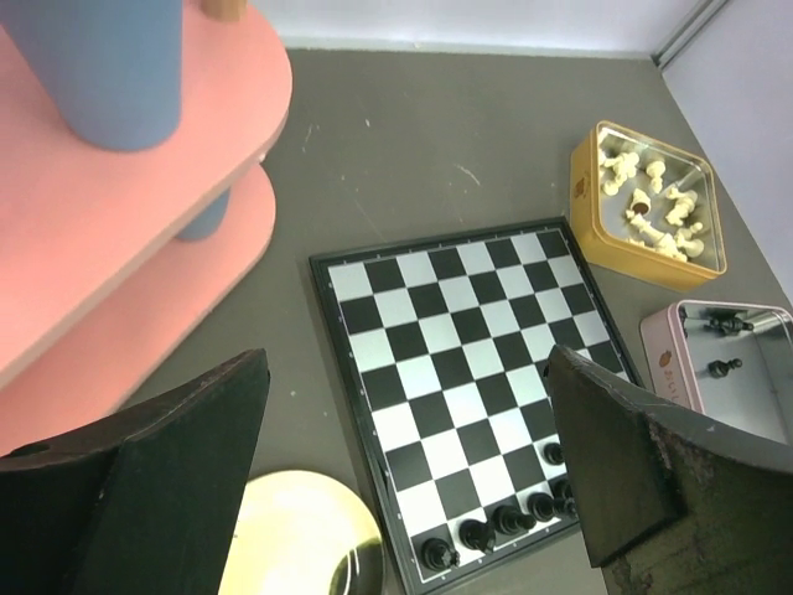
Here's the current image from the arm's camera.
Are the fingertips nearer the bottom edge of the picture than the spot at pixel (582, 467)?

No.

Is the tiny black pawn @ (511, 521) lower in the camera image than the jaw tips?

Yes.

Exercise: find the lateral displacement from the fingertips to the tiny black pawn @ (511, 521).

Right: 91 millimeters.

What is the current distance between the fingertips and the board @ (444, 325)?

Roughly 334 millimeters.

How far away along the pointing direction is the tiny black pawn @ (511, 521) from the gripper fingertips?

Roughly 39 millimeters.

